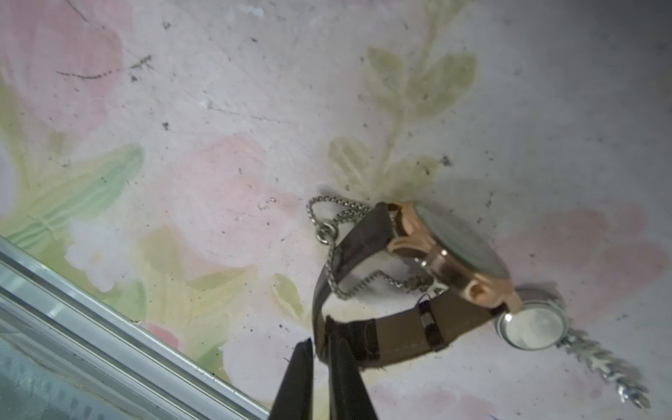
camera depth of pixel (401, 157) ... 109 millimeters
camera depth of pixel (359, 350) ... 110 millimeters
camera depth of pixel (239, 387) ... 180 millimeters
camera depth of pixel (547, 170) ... 104 millimeters
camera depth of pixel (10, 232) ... 153 millimeters
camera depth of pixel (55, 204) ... 140 millimeters
